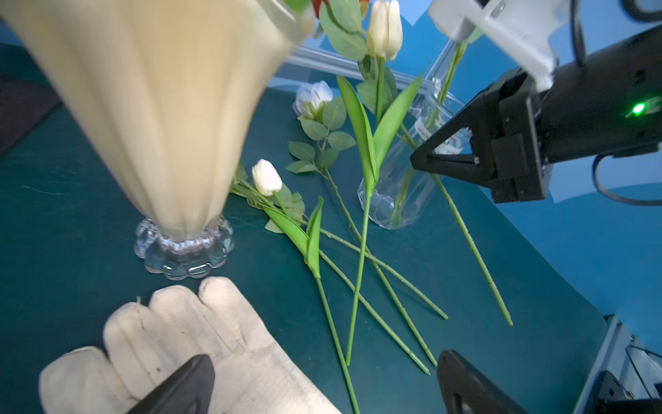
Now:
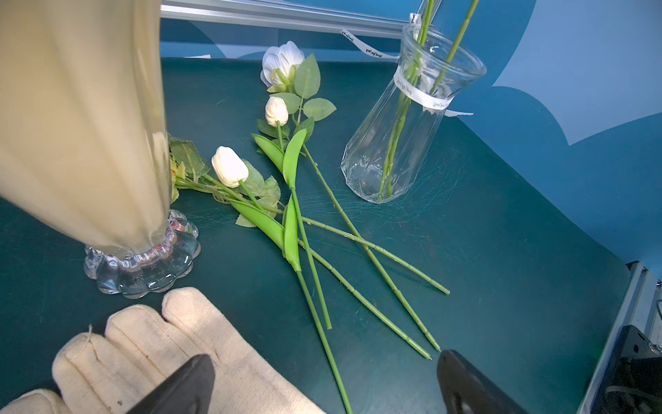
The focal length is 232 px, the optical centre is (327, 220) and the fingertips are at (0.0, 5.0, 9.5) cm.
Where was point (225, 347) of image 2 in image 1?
[252, 335]
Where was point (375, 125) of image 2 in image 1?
[393, 161]
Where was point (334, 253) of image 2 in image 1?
[347, 266]
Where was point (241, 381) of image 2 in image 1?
[263, 367]
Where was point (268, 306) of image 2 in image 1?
[289, 305]
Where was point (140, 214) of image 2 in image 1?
[209, 202]
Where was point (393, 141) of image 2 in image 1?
[407, 177]
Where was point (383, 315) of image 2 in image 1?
[389, 328]
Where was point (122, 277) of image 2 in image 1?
[169, 258]
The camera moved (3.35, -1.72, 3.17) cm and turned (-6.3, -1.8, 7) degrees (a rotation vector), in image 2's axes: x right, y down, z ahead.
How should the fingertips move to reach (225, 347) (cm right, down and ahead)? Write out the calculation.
In image 1: (252, 335)
Lens distortion: small
With the camera's turn undone = (252, 335) rotated by (6.3, 1.8, -7) degrees = (276, 311)
Disparity in x = 276 - 225 = 51 px
Pixels from centre = 276 - 327 = -51 px
Depth = (focal length · move right - pixels from centre · move ahead) / disparity = (232 · 3.35 - (-51) · 3.17) / 51 = (777.2 - (-161.67)) / 51 = 938.87 / 51 = 18.4 cm
Right of the camera ≈ -8.1 cm
Down from the camera ≈ 9.4 cm
From the fingertips = (right, down, depth) - fingertips = (-8.1, 9.4, 18.4) - (0.0, 5.0, 9.5) = (-8.1, 4.4, 8.9) cm
Is that point where the fingertips would close? no
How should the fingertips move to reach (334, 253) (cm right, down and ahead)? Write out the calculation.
In image 1: (347, 266)
Lens distortion: small
With the camera's turn undone = (347, 266) rotated by (6.3, 1.8, -7) degrees = (358, 237)
Disparity in x = 358 - 334 = 24 px
Pixels from centre = 358 - 327 = 31 px
Depth = (focal length · move right - pixels from centre · move ahead) / disparity = (232 · 3.35 - 31 · 3.17) / 24 = (777.2 - 98.27) / 24 = 678.93 / 24 = 28.3 cm
Right of the camera ≈ 0.8 cm
Down from the camera ≈ 3.7 cm
From the fingertips = (right, down, depth) - fingertips = (0.8, 3.7, 28.3) - (0.0, 5.0, 9.5) = (0.8, -1.3, 18.8) cm
Is that point where the fingertips would close? no
